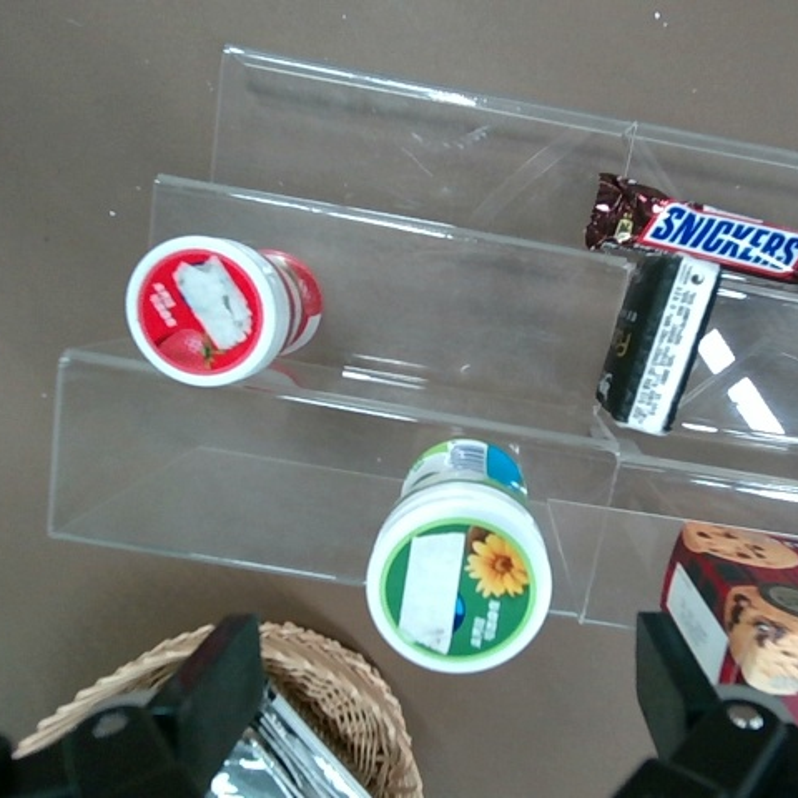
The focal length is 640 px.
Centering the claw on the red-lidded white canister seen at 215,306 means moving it 0.090 meters to the left and 0.077 meters up.
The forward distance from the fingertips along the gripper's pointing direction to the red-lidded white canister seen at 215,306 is 0.084 meters.
